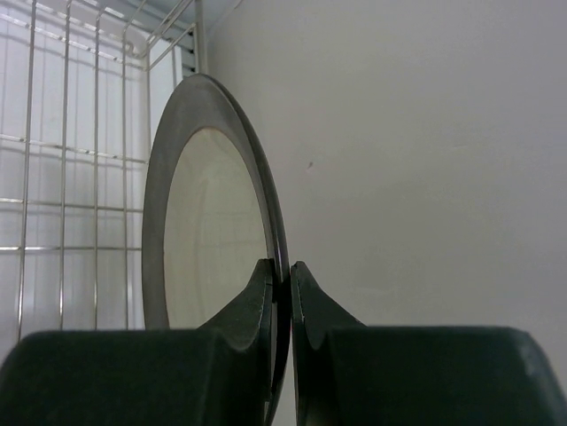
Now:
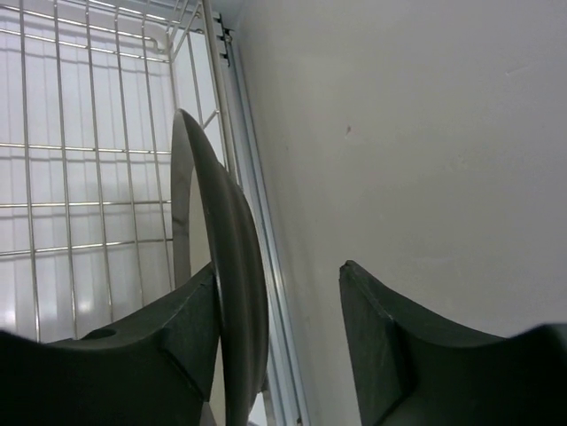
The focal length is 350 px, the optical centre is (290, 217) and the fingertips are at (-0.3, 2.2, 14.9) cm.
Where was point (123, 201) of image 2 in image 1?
[85, 204]
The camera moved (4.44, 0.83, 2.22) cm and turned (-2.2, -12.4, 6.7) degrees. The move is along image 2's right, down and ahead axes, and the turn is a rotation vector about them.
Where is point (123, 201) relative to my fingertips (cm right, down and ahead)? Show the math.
Same point in image 1: (85, 204)
Lens distortion: small
With the camera's turn undone = (85, 204) rotated by (2.2, 12.4, -6.7) degrees = (175, 210)
Shift in x = 175 - 123 = 52 px
Pixels from centre = 175 - 290 = -115 px
Depth = (focal length * move right - pixels from centre * move ahead) / shift = (350 * 4.44 - (-115) * 2.22) / 52 = (1554 - (-255.3)) / 52 = 1809.3 / 52 = 34.8 cm
Right of the camera = (x - centre x) * depth / focal length = (123 - 290) * 34.8 / 350 = -16.6 cm
Down from the camera = (y - centre y) * depth / focal length = (201 - 217) * 34.8 / 350 = -1.6 cm
From the fingertips = (right, down, depth) - fingertips = (-16.6, -1.6, 34.8) - (-0.3, 2.2, 14.9) = (-16.3, -3.8, 19.9) cm
Would the fingertips close on that exact spot? no
